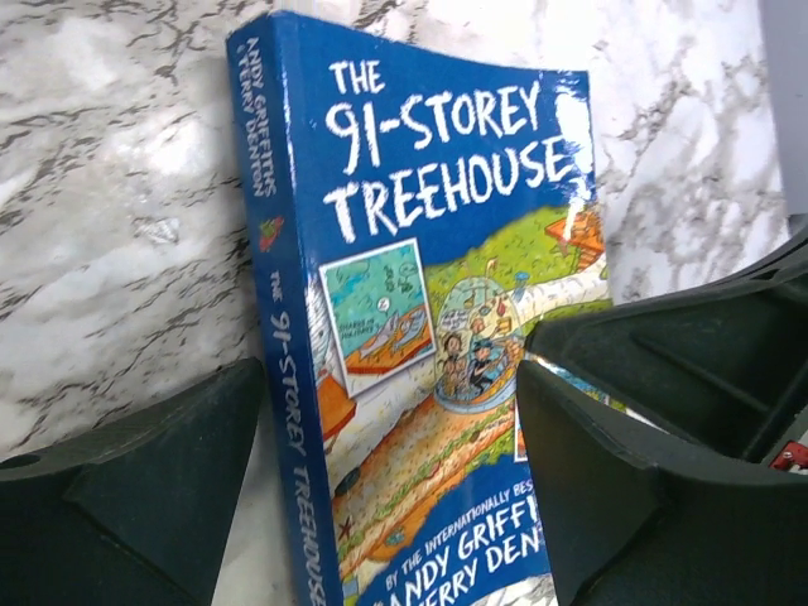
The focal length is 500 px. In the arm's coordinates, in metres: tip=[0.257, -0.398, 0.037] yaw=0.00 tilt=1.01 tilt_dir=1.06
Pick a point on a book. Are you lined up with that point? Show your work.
Book: pixel (424, 226)
Where the gripper would land, going straight down: (385, 371)
Offset right in the picture ≈ 0.012 m
Offset up in the picture ≈ 0.044 m
Picture right, in the arm's axes = (cos(yaw), sin(yaw)) = (cos(0.00), sin(0.00)) = (1.000, 0.000)
Picture up, in the arm's axes = (-sin(yaw), cos(yaw)) = (0.000, 1.000)
Move = offset right * picture right + offset up * picture up = 0.012 * (1.000, 0.000) + 0.044 * (0.000, 1.000) = (0.012, 0.044) m
Target = tip + move = (0.257, -0.398) + (0.012, 0.044) = (0.269, -0.354) m
Distance to move = sqrt(0.012^2 + 0.044^2) = 0.046 m
Lined up (within 0.02 m)? 0.046 >= 0.02, so no
